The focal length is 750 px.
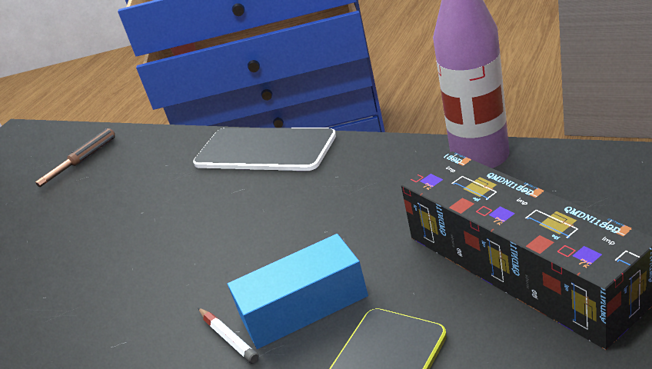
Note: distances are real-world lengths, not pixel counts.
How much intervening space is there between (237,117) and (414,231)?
1.228m

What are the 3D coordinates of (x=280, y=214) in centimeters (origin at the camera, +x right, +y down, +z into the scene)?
(-4.7, 3.0, 77.3)

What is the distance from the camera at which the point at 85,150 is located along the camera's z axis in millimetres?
956

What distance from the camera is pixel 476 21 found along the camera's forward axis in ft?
2.216

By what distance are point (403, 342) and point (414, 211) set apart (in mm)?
129

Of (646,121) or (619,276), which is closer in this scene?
(619,276)

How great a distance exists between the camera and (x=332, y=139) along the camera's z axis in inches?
33.91

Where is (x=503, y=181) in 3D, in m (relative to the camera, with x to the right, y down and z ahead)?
(0.149, -0.002, 0.632)

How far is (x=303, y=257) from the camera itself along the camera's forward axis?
642mm

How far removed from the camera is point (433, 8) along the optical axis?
109.02 inches

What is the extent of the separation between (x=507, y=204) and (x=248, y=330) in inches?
9.21

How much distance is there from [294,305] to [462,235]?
15.1cm

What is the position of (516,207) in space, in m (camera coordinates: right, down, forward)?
(0.152, 0.018, 0.602)

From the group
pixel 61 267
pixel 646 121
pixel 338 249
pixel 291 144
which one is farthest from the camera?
pixel 646 121

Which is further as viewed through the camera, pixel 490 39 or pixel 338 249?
pixel 490 39

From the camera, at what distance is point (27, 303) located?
74.4cm

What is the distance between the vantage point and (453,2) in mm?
673

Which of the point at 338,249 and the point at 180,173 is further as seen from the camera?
the point at 180,173

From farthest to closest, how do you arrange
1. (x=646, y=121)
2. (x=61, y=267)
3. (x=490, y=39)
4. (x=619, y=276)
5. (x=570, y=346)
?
(x=646, y=121) > (x=61, y=267) > (x=490, y=39) > (x=570, y=346) > (x=619, y=276)

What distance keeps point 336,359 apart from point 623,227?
23.8 cm

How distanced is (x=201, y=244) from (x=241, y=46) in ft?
3.175

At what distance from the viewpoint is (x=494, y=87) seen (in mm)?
711

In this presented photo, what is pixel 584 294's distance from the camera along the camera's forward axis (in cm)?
53.3
